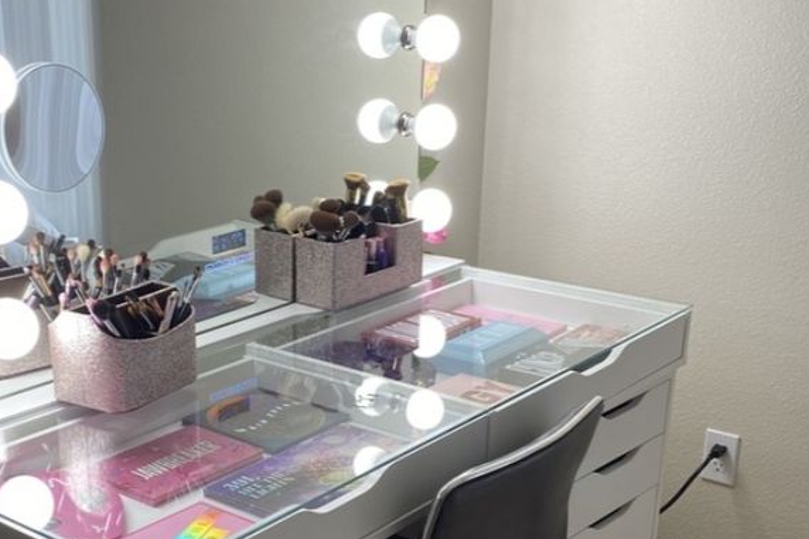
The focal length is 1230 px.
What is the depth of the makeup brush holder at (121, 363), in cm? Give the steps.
Edge pixels: (51, 362), (196, 362)
Actual size ≈ 18.6 cm
Size in pixels = 196 - 51 = 145 px
Depth = focal length × actual size / size in pixels = 1230 × 18.6 / 145 = 157.8 cm
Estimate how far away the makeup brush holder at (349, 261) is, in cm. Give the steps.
Edge pixels: (293, 278), (423, 258)
Actual size ≈ 21.1 cm
Size in pixels = √((423 - 293)² + (278 - 258)²) = 132 px
Depth = focal length × actual size / size in pixels = 1230 × 21.1 / 132 = 196.6 cm
